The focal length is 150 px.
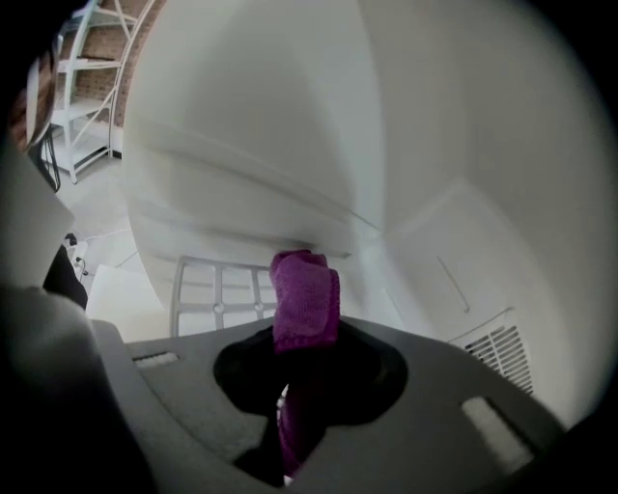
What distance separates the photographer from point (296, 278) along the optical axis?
8.7 centimetres

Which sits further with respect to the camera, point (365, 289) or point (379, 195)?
point (365, 289)

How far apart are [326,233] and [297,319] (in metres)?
0.07

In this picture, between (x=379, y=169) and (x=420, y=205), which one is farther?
(x=420, y=205)

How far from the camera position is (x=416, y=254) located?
0.12m

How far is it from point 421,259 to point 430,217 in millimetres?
38

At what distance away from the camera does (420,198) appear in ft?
0.35

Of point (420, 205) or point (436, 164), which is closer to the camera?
point (436, 164)

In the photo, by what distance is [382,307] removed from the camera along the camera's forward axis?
0.13 metres

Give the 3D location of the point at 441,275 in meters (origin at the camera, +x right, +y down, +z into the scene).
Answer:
(0.107, 0.026, 0.096)

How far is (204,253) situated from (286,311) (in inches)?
3.44

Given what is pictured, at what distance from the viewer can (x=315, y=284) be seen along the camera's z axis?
3.36 inches

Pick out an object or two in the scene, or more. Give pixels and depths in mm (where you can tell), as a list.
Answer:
- vent grille [497,349]
- white wire shelf [207,289]
- pale back wall [289,145]
- purple cloth [306,297]: 80 mm

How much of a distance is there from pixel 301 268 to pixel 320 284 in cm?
1.5

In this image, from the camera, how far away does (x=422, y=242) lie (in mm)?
113

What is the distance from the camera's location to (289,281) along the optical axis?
0.09m

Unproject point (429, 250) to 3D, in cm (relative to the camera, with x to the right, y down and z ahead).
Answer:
(10.3, 0.6, 10.7)

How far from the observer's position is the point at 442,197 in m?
0.10
